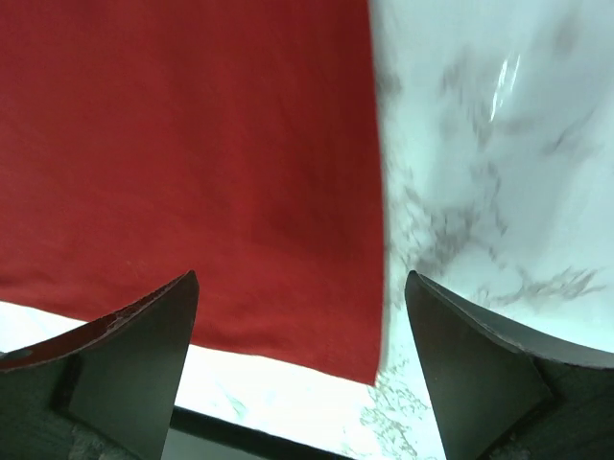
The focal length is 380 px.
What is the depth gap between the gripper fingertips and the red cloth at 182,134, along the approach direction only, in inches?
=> 1.9 inches
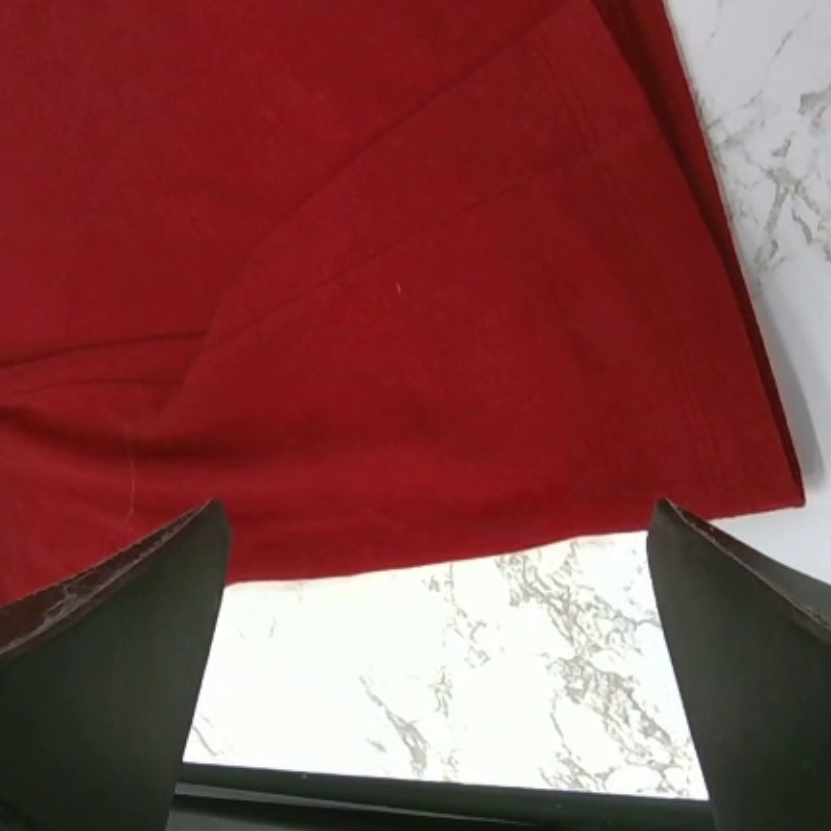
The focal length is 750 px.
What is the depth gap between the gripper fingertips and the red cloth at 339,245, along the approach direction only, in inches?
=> 5.5 inches
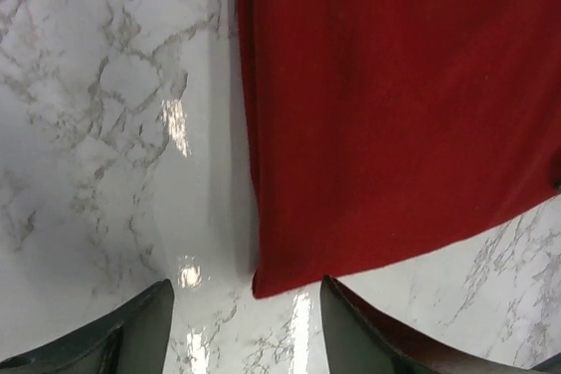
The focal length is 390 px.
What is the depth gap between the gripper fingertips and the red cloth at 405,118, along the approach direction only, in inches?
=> 2.3 inches
